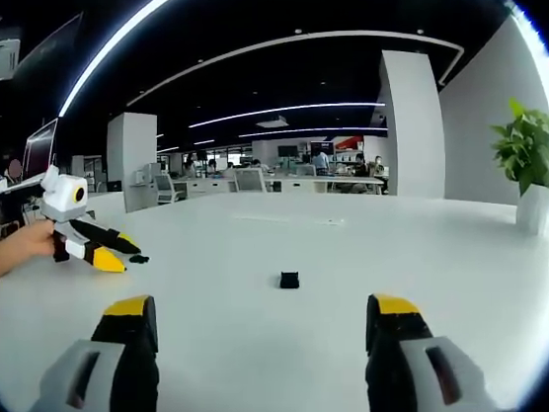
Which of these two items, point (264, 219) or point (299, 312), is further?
point (264, 219)

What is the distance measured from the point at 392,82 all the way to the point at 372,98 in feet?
5.926

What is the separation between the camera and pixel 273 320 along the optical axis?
0.167 meters

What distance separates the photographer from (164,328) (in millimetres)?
140

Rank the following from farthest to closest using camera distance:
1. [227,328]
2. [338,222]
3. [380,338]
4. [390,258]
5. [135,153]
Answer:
[135,153], [338,222], [390,258], [227,328], [380,338]

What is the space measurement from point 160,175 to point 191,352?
12.221 feet

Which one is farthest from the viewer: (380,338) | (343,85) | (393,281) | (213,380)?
(343,85)

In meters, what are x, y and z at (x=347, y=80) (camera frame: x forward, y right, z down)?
(3.276, 1.409, -2.379)

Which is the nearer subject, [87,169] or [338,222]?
[338,222]

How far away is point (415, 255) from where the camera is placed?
0.290m

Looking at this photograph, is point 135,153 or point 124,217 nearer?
point 124,217

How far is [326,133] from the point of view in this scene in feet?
16.081

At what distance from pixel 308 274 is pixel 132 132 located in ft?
17.413

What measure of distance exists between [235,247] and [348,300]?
0.748 feet

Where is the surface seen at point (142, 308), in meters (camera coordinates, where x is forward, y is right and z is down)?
(0.077, -0.063, 0.050)

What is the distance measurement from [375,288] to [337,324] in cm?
8.4

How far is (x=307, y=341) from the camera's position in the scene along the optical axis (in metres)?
0.138

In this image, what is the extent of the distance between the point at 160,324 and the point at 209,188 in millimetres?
2916

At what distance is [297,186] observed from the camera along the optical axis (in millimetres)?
2561

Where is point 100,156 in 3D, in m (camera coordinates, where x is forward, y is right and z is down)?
(4.094, -4.719, -1.394)

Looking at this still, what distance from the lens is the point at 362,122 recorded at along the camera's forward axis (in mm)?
4590

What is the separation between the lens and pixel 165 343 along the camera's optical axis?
0.122 metres

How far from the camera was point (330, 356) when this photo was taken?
120mm
